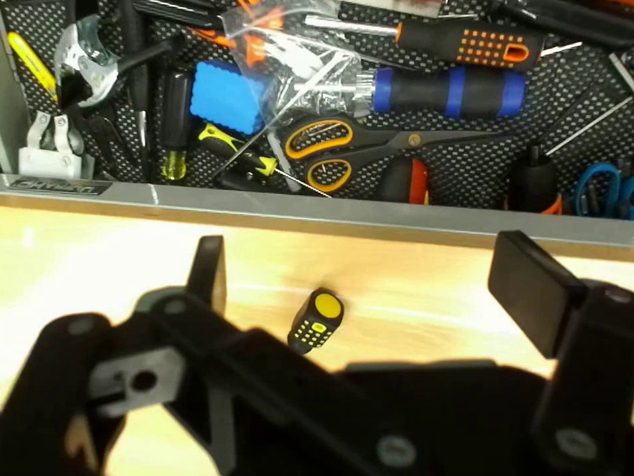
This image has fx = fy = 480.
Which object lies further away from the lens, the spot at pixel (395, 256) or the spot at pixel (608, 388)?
The spot at pixel (395, 256).

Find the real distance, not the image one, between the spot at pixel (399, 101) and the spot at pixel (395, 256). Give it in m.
Approx. 0.155 metres.

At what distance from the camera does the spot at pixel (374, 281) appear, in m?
Approx. 0.417 metres.

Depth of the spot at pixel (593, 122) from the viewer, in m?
Approx. 0.480 metres.

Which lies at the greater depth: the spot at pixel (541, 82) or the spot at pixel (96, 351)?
The spot at pixel (541, 82).

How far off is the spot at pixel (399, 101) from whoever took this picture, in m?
Approx. 0.461 metres.

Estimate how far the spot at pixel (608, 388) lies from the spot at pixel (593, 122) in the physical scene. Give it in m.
Approx. 0.472 metres.

